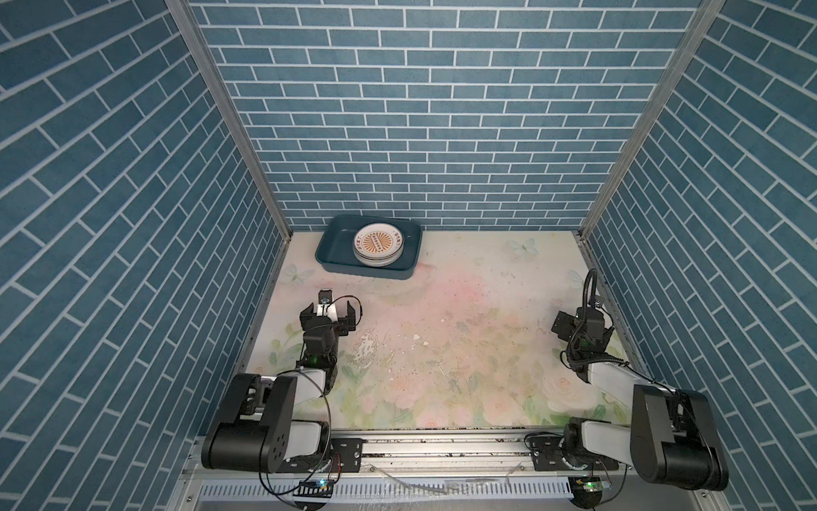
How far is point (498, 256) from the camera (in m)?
1.181
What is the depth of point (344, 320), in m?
0.821
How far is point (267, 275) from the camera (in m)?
1.157
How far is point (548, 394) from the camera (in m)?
0.850
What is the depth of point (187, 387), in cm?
74.6
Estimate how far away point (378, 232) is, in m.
1.171
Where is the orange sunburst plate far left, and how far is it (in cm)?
(376, 244), 113.0 cm
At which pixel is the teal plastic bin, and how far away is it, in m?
(336, 257), 1.163 m
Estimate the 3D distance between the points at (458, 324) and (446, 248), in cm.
32.8
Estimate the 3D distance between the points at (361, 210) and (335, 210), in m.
0.095
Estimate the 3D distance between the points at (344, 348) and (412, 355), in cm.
20.7
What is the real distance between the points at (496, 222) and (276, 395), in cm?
100.7
